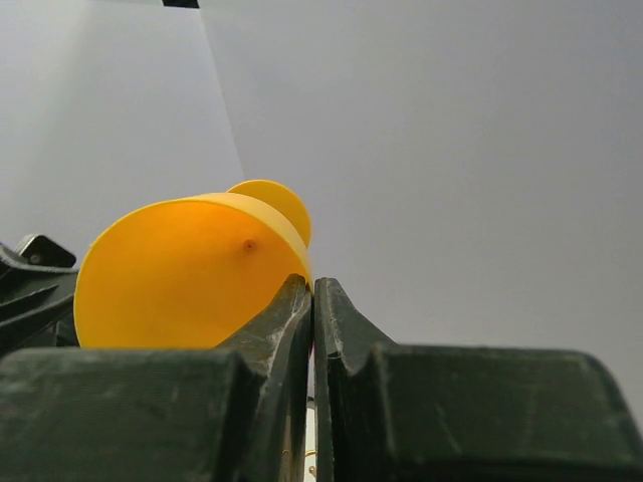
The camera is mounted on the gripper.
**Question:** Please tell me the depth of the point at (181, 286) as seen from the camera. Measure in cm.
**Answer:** approx. 13.3 cm

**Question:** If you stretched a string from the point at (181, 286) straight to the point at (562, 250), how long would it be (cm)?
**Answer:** approx. 56.2 cm

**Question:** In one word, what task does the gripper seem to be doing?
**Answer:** Holding

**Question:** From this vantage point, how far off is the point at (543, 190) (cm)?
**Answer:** approx. 53.2 cm

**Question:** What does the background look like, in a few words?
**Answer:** Plain grey surfaces

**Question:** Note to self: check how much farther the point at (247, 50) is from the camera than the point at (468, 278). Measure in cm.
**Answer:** approx. 12.7 cm

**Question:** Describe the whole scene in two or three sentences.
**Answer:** A dark gripper is in the foreground, with a rounded, hollow yellow-orange object at its fingertips. Other black equipment is partly visible at the left edge. Behind everything are plain, pale grey surfaces.

